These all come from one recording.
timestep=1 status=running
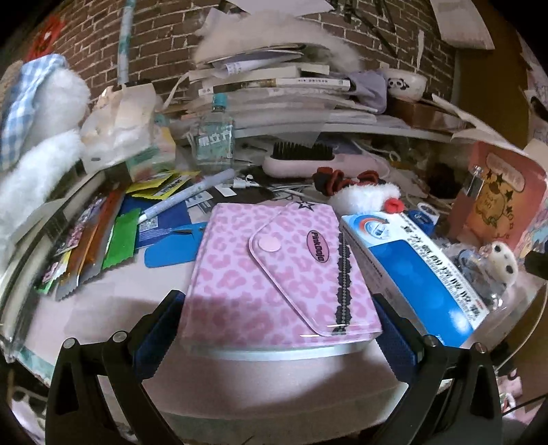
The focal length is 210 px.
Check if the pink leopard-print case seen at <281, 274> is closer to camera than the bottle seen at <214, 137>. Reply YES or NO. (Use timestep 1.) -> YES
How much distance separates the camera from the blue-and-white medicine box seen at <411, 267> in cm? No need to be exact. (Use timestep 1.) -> about 12 centimeters
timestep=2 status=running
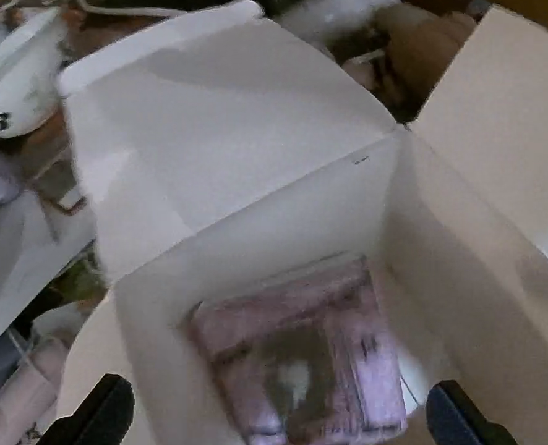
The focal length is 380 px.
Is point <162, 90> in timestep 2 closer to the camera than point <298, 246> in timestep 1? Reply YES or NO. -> NO
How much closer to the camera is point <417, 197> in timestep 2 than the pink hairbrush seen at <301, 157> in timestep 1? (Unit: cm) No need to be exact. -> 6 centimeters
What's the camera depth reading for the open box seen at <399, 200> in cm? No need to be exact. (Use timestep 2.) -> about 20 centimeters
